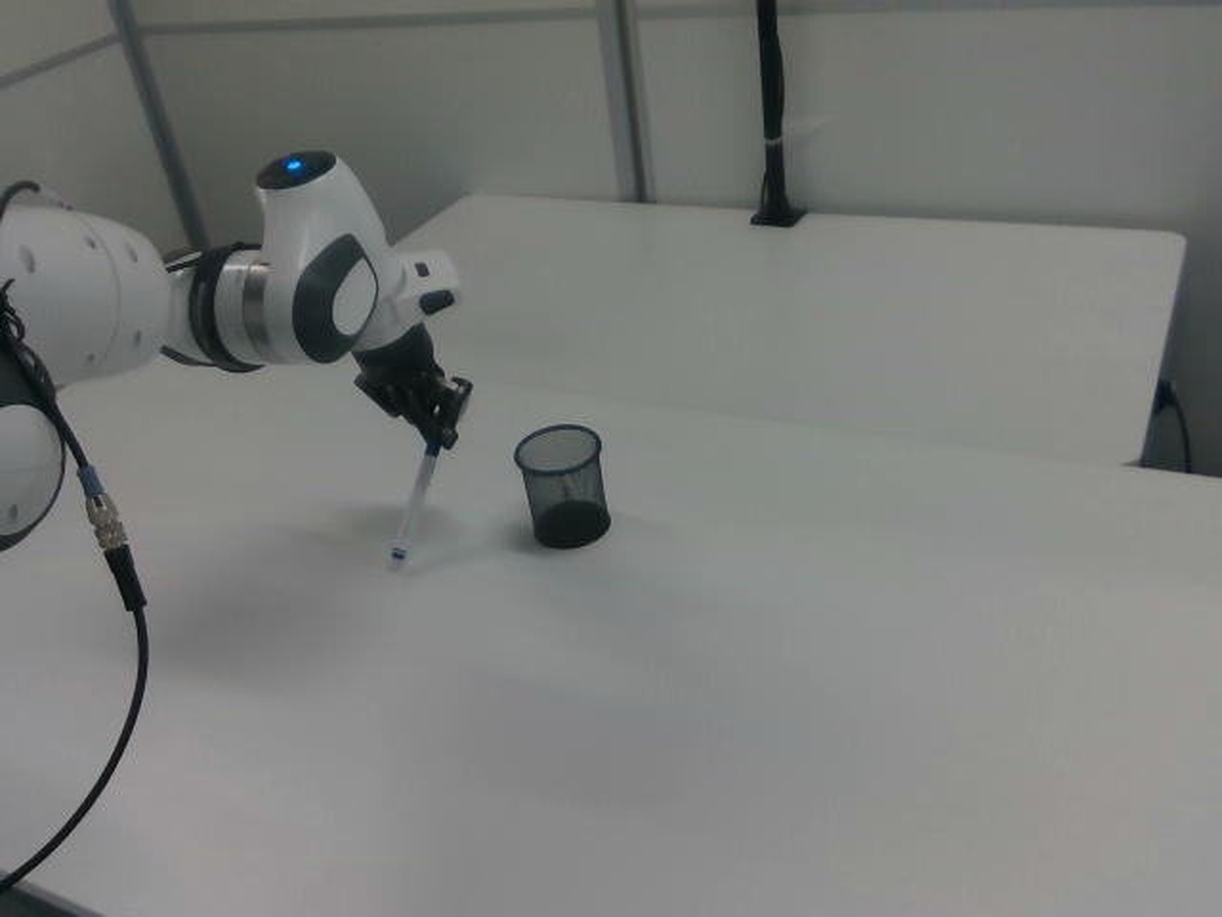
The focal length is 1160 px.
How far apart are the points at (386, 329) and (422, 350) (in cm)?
6.0
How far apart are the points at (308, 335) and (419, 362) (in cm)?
18.9
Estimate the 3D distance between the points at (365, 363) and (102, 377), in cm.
37.2
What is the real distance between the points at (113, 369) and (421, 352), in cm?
39.8
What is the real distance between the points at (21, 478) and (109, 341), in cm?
15.3
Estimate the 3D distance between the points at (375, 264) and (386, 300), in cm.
3.7
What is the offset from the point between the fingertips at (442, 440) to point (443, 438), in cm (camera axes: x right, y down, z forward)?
0.6, -0.2, -2.5
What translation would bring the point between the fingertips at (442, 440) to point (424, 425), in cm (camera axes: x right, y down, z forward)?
-1.6, -1.6, -1.8
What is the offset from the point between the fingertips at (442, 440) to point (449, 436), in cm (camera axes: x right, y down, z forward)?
1.2, -0.4, -2.7
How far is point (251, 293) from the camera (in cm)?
93.5
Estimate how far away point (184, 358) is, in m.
0.990
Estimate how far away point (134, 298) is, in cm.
72.5
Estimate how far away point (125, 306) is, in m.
0.717
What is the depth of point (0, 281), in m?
0.641
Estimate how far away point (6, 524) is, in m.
0.593
